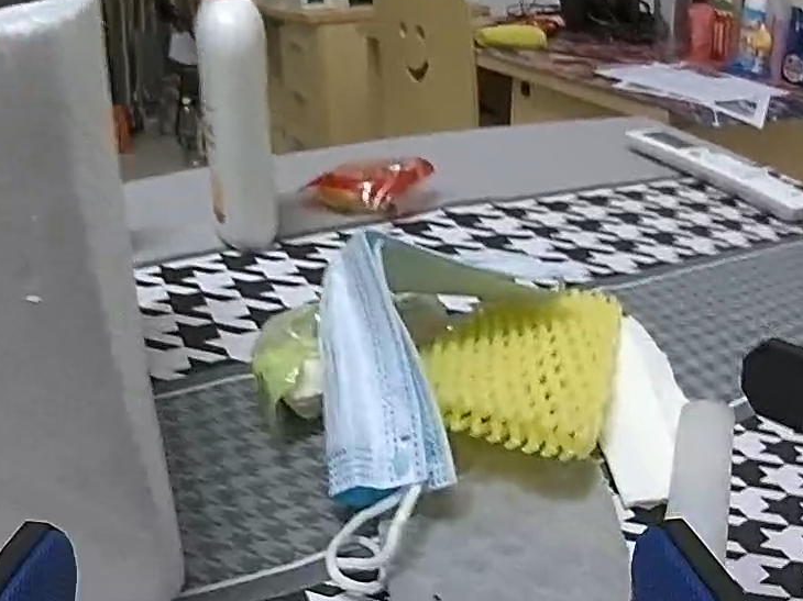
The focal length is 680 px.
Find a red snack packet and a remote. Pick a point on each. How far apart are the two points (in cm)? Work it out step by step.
Red snack packet: pixel (374, 186), depth: about 43.0 cm
Remote: pixel (734, 176), depth: about 45.9 cm
Difference in the image plane: about 28.4 cm
Depth difference = 45.9 - 43.0 = 2.9 cm
Distance = sqrt(difference in the image plane^2 + depth difference^2) = sqrt(28.4^2 + 2.9^2) = 28.5 cm
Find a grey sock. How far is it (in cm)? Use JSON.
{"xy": [508, 578], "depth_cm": 18.4}
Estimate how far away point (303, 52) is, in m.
1.893
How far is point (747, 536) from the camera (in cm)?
19.9
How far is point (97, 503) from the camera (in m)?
0.159
